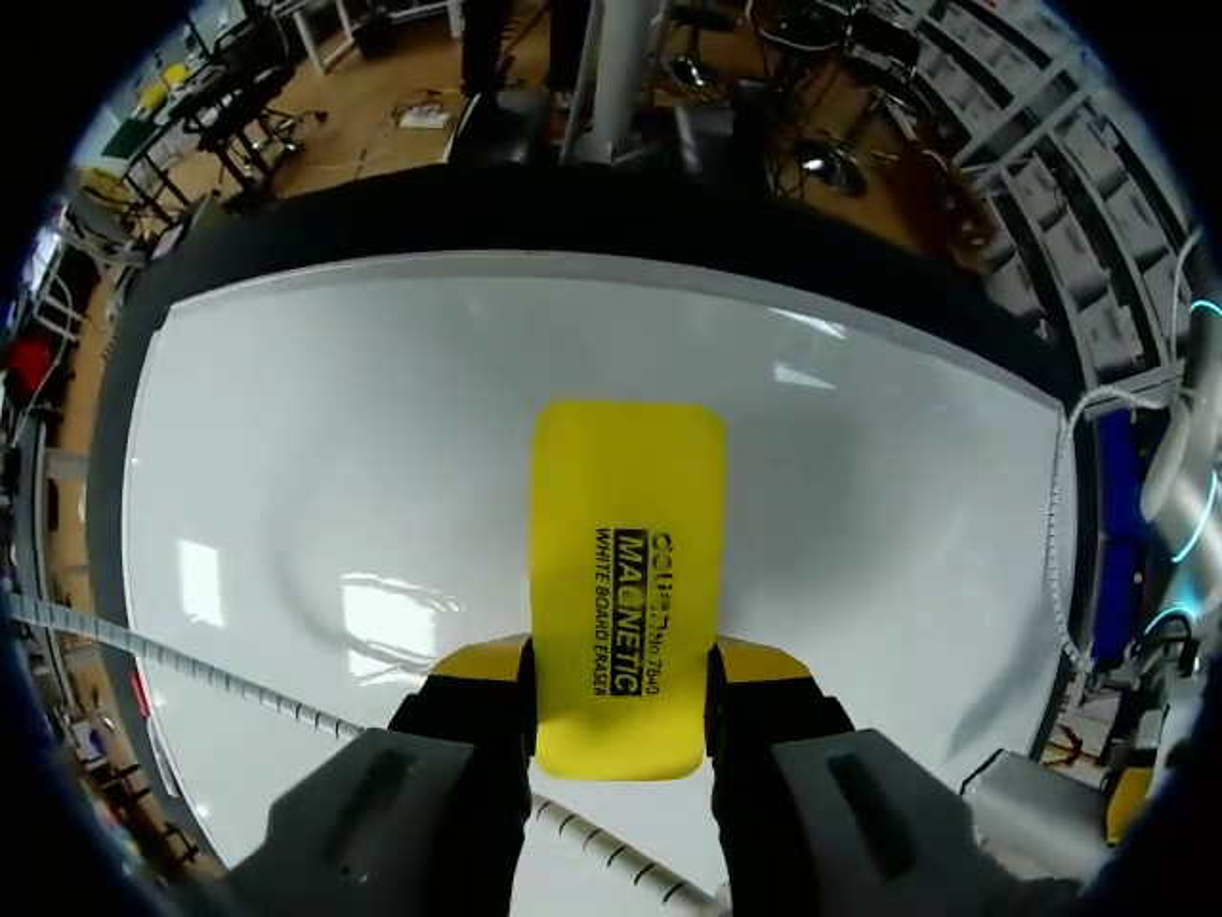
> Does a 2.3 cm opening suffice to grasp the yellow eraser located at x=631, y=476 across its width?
no
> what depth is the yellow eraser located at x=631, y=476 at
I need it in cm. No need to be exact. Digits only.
9
